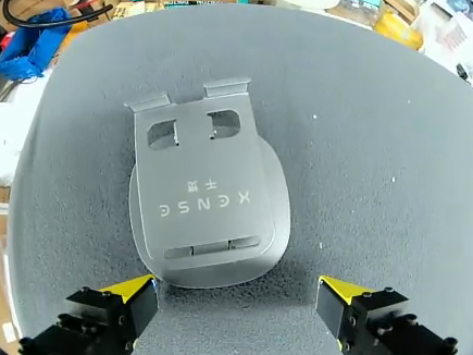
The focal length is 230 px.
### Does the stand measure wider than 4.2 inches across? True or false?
false

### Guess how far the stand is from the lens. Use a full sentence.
In camera coordinates, the stand has a depth of 3.8 inches.

